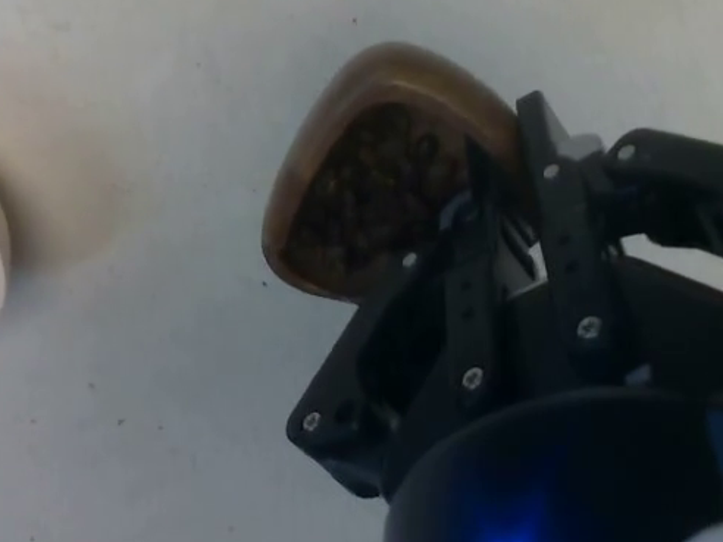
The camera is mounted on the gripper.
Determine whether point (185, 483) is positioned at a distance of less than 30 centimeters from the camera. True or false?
False
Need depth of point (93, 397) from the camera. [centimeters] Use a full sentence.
The camera is separated from point (93, 397) by 53.5 centimeters.
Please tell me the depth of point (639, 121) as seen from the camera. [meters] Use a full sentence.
Point (639, 121) lies at roughly 0.422 meters from the camera.
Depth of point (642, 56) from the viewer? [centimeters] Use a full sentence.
Point (642, 56) appears at a camera distance of 40.3 centimeters.
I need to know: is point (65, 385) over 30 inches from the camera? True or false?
False
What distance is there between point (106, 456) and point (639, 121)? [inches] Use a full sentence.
Between point (106, 456) and point (639, 121), the distance is 14.7 inches.
